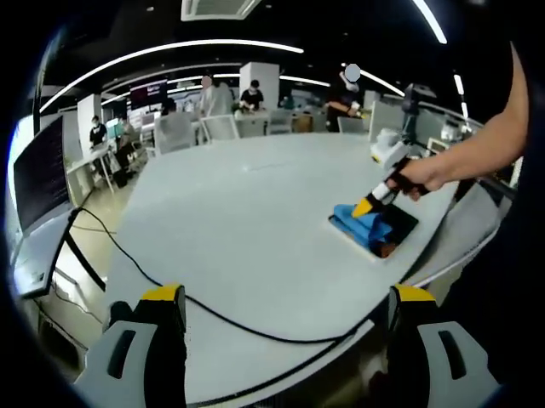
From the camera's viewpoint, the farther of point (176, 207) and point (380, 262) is point (176, 207).
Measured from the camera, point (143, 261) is twenty-seven centimetres away.
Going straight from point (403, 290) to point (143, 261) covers forty centimetres.
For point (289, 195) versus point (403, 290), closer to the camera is point (403, 290).
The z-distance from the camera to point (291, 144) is one hundred two centimetres.
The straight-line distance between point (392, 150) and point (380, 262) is twenty-two centimetres.
